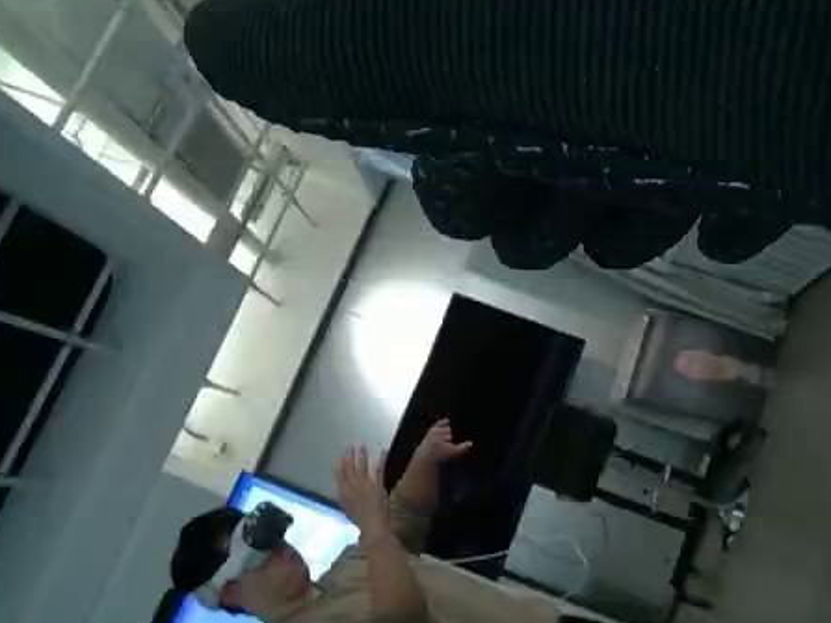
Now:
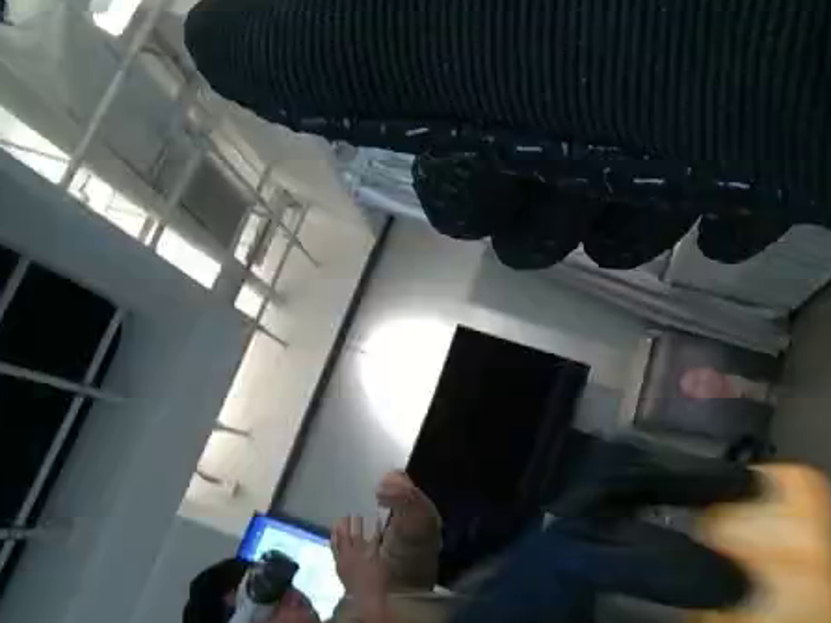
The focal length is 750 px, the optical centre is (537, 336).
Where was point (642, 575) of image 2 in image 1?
moved
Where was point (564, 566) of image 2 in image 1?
moved
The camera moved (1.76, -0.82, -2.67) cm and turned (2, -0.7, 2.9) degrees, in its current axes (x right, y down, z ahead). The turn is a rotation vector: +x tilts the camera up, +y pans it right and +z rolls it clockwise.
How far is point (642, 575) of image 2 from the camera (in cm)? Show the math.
In image 1: it moved, so can't triangulate
Estimated depth ≈ 17.1 cm
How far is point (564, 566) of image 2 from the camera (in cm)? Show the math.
In image 1: it moved, so can't triangulate
Estimated depth ≈ 18.1 cm
